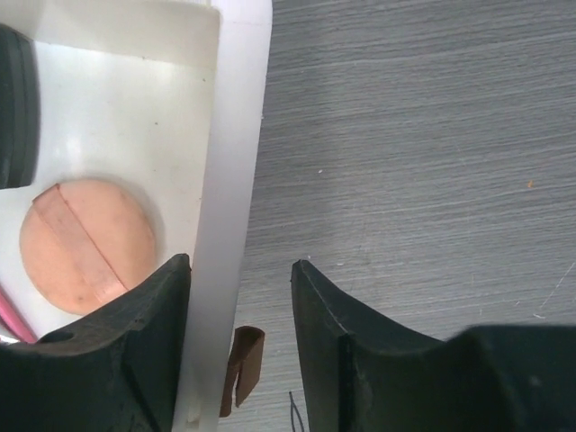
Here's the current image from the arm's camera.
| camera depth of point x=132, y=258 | 170 mm. |
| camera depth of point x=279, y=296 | 270 mm. |
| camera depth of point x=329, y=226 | 267 mm. |
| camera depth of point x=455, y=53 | 260 mm. |
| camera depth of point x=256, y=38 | 107 mm. |
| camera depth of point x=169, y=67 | 174 mm. |
